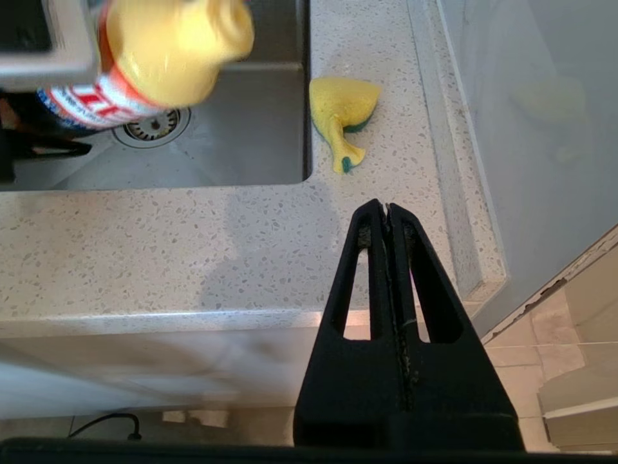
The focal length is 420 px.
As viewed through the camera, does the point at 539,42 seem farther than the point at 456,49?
No

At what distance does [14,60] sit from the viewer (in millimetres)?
192

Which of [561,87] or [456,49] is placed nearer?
[561,87]

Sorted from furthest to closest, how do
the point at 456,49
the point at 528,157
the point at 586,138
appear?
the point at 456,49
the point at 528,157
the point at 586,138

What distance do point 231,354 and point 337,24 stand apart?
1.093ft

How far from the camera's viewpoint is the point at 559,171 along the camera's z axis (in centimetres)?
18.2

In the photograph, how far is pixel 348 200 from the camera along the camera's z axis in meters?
0.306

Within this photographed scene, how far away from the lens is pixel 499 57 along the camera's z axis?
23.4cm

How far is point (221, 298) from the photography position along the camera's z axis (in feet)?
0.966

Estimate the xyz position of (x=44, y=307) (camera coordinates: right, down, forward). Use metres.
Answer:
(-0.185, 0.053, 0.306)

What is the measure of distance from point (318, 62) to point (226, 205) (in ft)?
0.547

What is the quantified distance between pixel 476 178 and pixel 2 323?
341 millimetres

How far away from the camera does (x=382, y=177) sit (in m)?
0.314

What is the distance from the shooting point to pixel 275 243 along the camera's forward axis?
0.296m

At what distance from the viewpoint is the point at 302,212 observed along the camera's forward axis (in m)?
0.304

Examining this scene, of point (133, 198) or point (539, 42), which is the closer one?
point (539, 42)

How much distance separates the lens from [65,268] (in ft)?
1.041

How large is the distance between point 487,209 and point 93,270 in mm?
279

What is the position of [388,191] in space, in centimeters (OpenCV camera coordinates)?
(6.0, -3.1, 30.8)

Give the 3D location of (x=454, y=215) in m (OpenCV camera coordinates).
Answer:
(0.100, -0.011, 0.277)

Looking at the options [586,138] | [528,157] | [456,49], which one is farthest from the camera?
[456,49]

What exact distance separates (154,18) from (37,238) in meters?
0.217

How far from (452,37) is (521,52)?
0.114 metres
